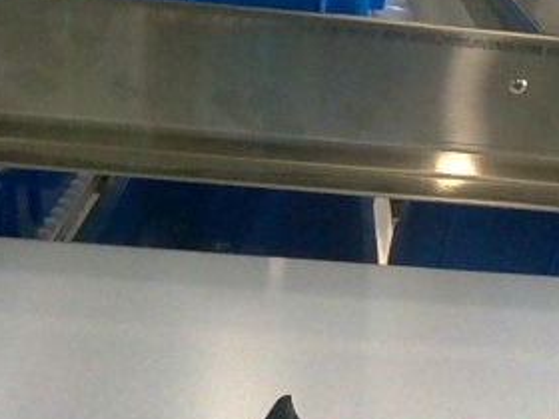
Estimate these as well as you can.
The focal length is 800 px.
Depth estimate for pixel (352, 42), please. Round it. Approx. 40 centimeters.
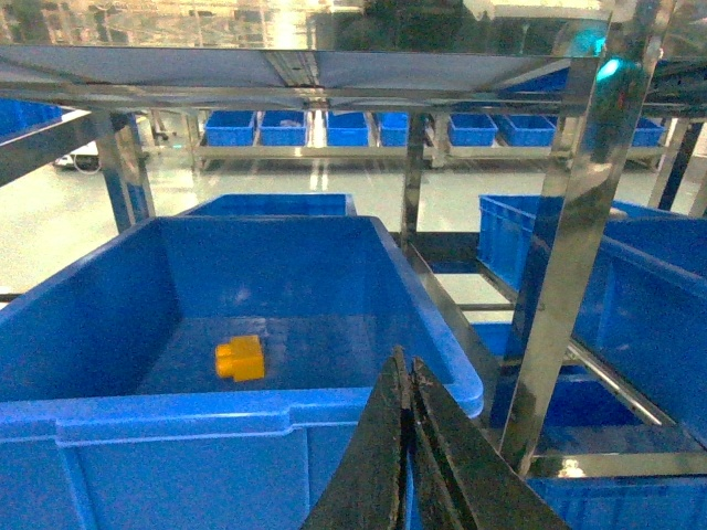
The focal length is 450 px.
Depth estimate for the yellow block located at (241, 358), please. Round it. Approx. 56 centimeters.
